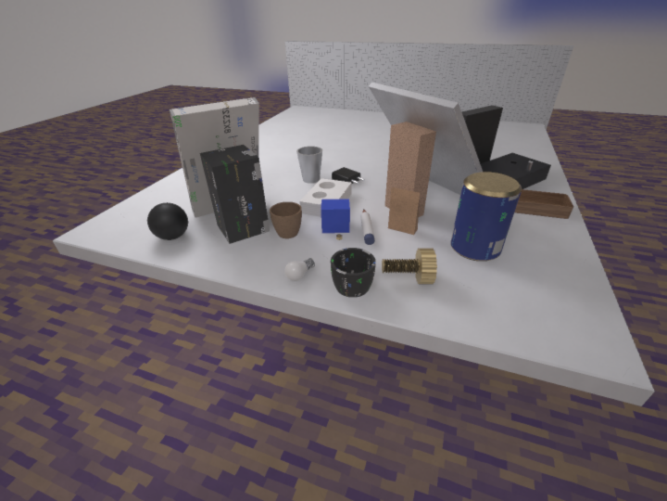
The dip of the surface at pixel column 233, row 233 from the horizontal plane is 90 degrees.
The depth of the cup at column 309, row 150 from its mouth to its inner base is 6.0 centimeters.
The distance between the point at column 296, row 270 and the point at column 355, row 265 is 8.0 centimeters.
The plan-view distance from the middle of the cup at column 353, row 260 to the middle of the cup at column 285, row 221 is 16.7 centimeters.
